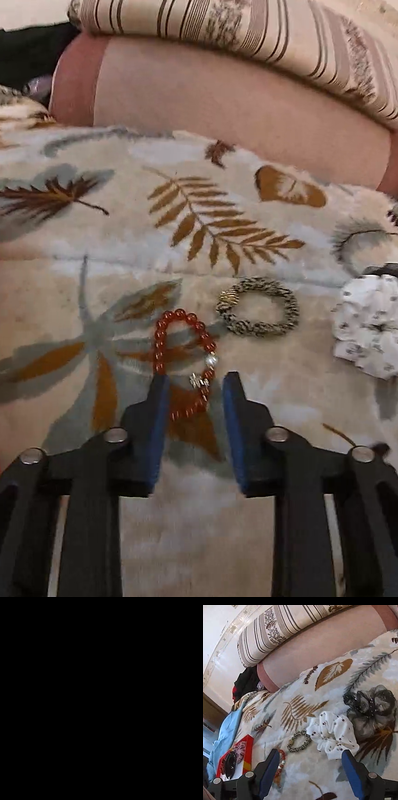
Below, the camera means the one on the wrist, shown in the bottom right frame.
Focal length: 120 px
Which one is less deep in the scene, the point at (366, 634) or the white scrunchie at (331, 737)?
white scrunchie at (331, 737)

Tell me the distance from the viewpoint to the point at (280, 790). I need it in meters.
0.195

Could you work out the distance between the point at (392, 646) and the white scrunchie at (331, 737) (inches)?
14.0

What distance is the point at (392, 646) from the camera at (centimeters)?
26.6

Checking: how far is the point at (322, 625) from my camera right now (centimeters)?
42.6

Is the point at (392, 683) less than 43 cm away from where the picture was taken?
Yes

